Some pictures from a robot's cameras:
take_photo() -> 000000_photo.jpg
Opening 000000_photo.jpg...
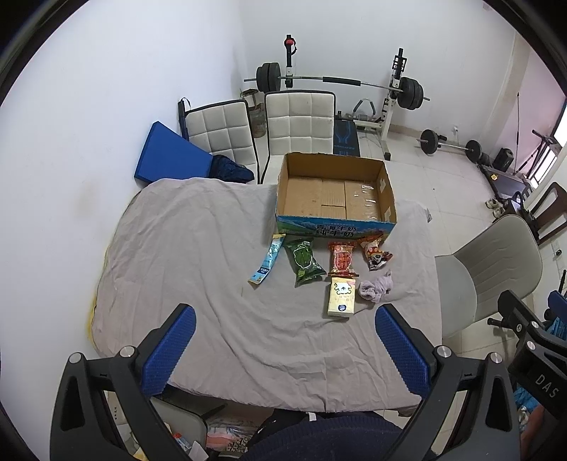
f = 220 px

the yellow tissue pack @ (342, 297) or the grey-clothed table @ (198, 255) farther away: grey-clothed table
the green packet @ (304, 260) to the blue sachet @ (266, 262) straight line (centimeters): 10
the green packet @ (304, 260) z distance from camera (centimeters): 56
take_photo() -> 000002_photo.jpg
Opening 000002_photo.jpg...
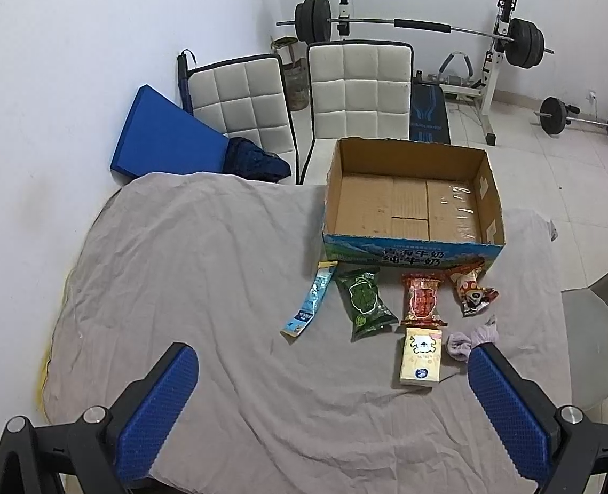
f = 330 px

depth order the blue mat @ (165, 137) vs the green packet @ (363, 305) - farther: blue mat
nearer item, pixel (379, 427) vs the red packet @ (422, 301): pixel (379, 427)
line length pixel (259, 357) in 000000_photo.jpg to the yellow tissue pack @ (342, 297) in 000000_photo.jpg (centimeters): 24
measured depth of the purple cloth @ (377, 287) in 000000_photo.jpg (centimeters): 49
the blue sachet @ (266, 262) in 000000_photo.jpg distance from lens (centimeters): 58
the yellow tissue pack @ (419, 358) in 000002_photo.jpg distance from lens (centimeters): 47
